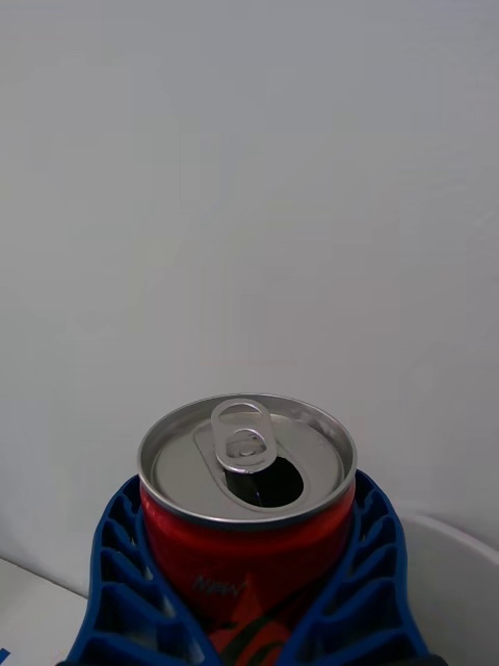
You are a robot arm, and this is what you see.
farther item, the spot at pixel [434, 435] vs the spot at pixel [217, 348]: spot at pixel [217, 348]
distance camera to the spot at pixel [74, 344] (inches): 12.2
nearest pick (the spot at pixel [71, 254], the spot at pixel [201, 193]): spot at pixel [201, 193]
